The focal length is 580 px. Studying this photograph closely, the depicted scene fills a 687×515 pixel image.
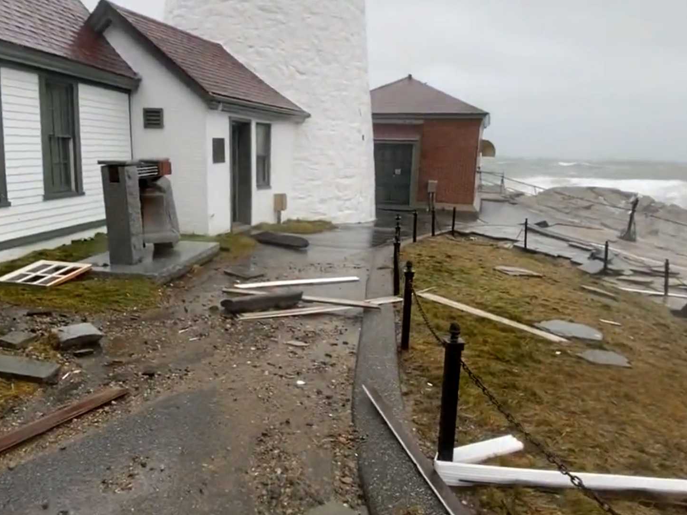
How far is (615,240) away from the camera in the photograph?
63.7ft

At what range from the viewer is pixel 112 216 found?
789 cm

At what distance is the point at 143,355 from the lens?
17.6 ft

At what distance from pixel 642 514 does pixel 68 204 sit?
30.4 ft

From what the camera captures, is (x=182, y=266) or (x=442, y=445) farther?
(x=182, y=266)

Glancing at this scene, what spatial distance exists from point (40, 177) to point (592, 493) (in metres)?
8.78

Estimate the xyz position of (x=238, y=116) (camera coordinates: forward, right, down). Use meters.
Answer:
(12.76, -2.31, -3.12)

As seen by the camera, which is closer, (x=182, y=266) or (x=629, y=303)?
(x=182, y=266)

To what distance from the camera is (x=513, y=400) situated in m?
5.02

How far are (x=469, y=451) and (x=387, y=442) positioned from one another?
54 centimetres

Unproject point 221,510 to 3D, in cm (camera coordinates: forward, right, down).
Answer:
(318, -67, 140)

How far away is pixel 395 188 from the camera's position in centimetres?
2277

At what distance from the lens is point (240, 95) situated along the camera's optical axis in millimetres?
12787

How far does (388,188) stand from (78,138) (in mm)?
14491

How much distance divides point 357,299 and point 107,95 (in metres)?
6.60

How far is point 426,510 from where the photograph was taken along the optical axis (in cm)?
324

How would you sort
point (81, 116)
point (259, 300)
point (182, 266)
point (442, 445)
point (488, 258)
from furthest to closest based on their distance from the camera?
point (488, 258)
point (81, 116)
point (182, 266)
point (259, 300)
point (442, 445)

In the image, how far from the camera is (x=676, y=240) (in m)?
22.4

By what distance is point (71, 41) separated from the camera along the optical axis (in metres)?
10.2

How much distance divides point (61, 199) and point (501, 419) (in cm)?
803

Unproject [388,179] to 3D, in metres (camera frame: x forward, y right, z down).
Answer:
(22.81, 1.72, -3.04)

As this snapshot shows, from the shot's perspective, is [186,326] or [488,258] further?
[488,258]

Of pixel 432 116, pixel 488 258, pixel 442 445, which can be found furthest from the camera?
pixel 432 116
